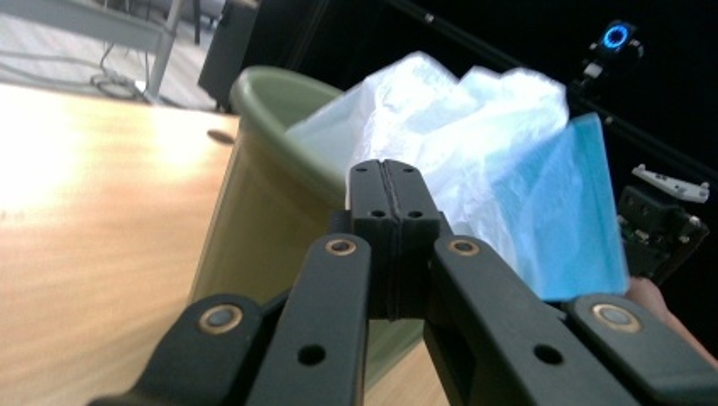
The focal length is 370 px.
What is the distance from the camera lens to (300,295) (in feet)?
0.21

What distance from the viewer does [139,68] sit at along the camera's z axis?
2243mm

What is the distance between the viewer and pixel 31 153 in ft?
1.18

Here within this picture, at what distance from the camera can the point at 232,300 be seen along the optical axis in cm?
6.5

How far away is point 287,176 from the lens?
0.17m

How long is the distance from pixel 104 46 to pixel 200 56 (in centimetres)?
96.9

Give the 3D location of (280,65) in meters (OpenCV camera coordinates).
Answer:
(-0.373, -0.664, 1.770)

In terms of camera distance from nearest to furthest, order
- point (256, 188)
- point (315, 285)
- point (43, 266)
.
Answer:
point (315, 285)
point (256, 188)
point (43, 266)

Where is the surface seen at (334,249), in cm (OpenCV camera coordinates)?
(-0.5, 1.0, 7.5)

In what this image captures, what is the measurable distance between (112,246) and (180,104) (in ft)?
6.92

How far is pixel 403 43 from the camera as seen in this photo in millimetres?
1506

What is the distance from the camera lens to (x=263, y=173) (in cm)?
17.7

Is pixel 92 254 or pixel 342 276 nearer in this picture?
pixel 342 276

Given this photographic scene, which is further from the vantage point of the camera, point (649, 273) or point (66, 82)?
point (66, 82)

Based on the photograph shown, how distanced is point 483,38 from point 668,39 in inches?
20.79

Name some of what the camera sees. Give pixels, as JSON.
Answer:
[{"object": "bag", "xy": [508, 159]}]

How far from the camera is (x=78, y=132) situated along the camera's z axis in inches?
16.72

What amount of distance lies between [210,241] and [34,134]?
0.31m
